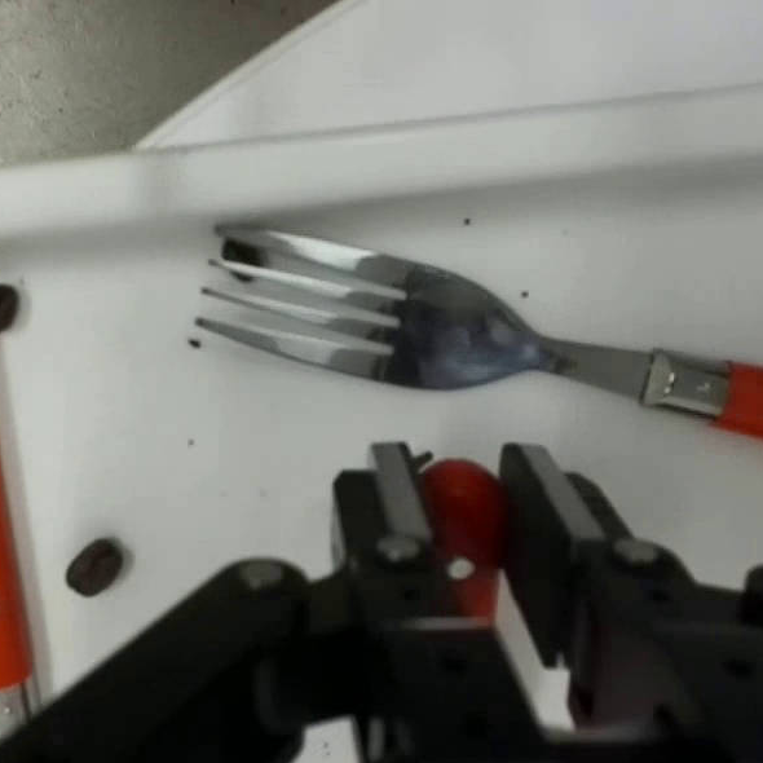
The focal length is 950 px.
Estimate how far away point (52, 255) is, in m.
0.19
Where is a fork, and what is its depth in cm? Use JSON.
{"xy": [468, 331], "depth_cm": 19.1}
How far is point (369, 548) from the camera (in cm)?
13.0
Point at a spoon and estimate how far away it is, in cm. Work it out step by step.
Pixel: (466, 523)
Opposite edges: (454, 459), (495, 618)
Span in pixels = sqrt((495 - 454)^2 + (618 - 459)^2) = 164 px
Physical span ≈ 2.9 cm
Distance = focal length * physical span / span in pixels = 950 * 2.9 / 164 = 16.8 cm
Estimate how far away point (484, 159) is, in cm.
16.8
